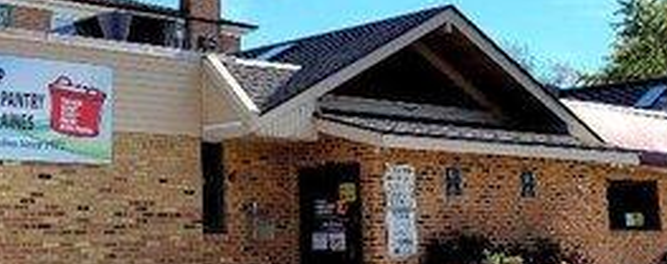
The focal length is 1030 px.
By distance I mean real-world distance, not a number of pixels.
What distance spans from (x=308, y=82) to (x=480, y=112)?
423cm

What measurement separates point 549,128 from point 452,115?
5.18 feet

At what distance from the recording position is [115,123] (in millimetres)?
12387

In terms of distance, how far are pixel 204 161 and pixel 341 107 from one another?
2182mm

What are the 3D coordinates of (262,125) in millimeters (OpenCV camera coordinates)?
(-873, -78, 12597)

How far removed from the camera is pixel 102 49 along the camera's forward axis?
12.4 m

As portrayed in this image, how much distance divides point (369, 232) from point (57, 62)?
4.52 m

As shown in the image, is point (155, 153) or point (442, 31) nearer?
point (155, 153)

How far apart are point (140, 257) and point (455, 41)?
5914 millimetres

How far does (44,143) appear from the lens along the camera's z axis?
11.6 meters

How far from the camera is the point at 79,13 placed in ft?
99.3

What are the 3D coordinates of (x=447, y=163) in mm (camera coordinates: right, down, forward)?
(1559, 447, 14577)

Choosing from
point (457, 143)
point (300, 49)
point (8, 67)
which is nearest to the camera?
point (8, 67)

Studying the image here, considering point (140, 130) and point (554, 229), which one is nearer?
point (140, 130)

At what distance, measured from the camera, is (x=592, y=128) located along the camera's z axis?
56.2 feet

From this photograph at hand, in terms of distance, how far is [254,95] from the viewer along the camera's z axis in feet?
43.1

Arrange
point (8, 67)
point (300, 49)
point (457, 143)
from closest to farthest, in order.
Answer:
point (8, 67) → point (457, 143) → point (300, 49)

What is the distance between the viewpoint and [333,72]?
13403 mm

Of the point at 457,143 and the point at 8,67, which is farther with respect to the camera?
the point at 457,143

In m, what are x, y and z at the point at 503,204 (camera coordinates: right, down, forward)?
(2.43, 1.05, 15.27)

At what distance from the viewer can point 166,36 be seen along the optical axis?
15.7 meters

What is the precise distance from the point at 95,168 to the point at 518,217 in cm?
651

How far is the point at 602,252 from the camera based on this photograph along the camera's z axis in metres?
18.1
